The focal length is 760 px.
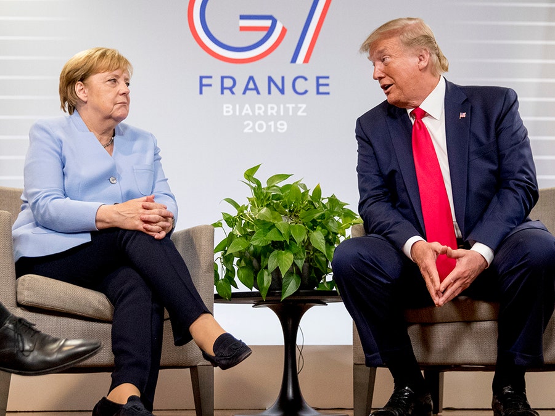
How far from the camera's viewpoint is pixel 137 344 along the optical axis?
2012 mm

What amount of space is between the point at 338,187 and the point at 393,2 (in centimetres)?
102

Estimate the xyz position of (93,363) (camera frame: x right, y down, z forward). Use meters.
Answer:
(-0.53, 0.45, 2.18)

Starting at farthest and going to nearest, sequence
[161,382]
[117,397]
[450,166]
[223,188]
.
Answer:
[223,188] > [161,382] > [450,166] > [117,397]

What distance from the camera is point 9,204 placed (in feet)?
9.15

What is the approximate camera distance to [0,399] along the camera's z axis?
220cm

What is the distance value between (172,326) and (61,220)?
1.52ft

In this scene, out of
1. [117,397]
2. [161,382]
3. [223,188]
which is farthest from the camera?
[223,188]

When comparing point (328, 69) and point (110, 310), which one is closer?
point (110, 310)

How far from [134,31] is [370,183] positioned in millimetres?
2014

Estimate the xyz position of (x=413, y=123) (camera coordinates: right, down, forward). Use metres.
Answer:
(0.43, -0.27, 2.40)

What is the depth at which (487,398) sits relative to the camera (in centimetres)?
292

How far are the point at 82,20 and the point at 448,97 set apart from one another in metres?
2.24

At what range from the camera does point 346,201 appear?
152 inches

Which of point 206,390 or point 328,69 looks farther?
point 328,69

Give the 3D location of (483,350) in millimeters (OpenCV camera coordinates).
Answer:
(573, 398, 2107)

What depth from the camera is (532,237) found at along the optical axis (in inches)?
79.2

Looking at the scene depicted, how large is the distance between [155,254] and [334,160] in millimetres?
1872

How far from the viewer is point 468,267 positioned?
2009 millimetres

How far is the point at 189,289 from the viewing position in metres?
2.10

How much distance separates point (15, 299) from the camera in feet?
7.12

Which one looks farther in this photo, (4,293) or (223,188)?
(223,188)

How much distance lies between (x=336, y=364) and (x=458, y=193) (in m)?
1.07
